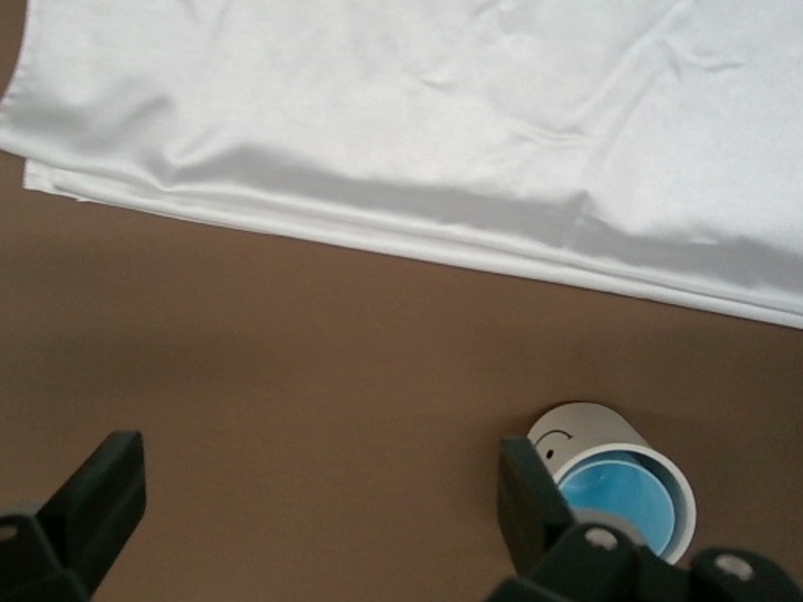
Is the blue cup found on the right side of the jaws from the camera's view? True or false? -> True
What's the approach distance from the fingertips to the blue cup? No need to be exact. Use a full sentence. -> The axial distance from the jaws to the blue cup is 201 mm.
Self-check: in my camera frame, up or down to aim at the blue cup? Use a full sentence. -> In the camera picture, the jaws need to travel toward the blue cup by going down.
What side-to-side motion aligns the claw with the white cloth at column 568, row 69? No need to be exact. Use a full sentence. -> The off-center distance of the white cloth from the gripper centerline is 158 mm to the right.
